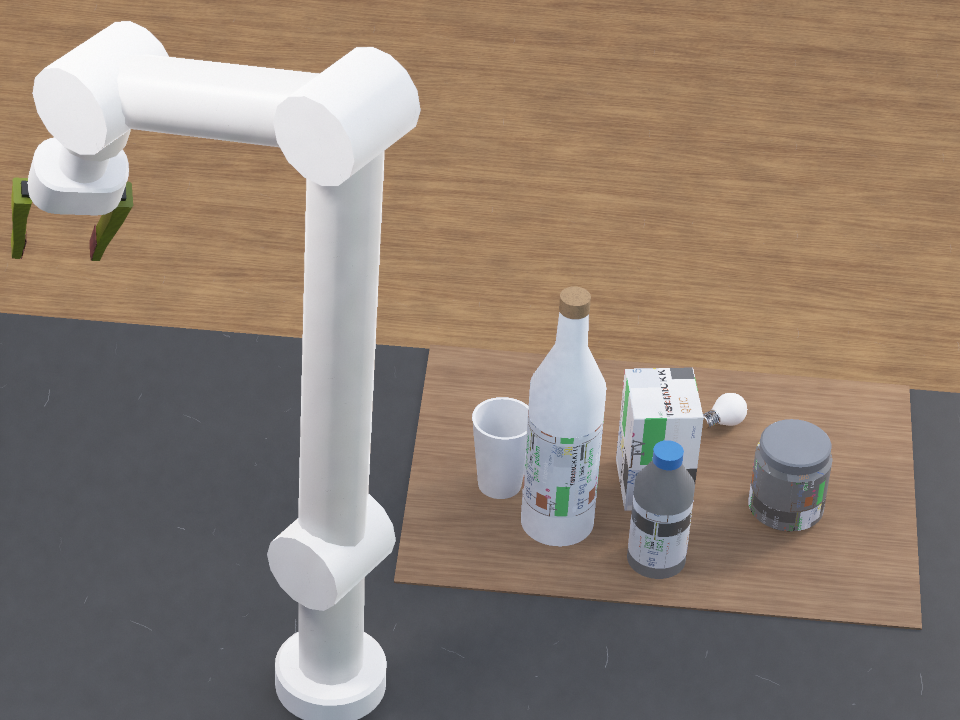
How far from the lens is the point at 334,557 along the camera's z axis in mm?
2493

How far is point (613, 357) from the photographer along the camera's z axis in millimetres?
4260

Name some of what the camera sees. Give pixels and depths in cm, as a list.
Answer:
- cup [500,445]: 281.3 cm
- bottle [564,432]: 272.1 cm

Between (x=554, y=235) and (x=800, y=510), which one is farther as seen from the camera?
(x=554, y=235)

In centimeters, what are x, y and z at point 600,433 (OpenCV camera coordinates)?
(12.1, 7.4, 275.3)

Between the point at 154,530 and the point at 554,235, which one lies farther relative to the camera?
the point at 554,235

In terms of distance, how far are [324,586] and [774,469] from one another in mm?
544

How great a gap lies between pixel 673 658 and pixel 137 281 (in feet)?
6.06

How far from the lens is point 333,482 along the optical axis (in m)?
2.45

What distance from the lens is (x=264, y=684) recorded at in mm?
2665

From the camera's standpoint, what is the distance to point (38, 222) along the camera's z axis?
446.0 centimetres

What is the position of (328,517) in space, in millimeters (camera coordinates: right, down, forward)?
(-137, 142, 2475)

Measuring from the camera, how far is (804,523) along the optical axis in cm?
284.2

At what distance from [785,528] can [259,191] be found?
6.201 feet

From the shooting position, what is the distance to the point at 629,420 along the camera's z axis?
2.82m

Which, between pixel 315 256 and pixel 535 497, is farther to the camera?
pixel 535 497

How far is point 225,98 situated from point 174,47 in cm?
267.2

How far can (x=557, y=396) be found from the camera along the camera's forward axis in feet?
8.86
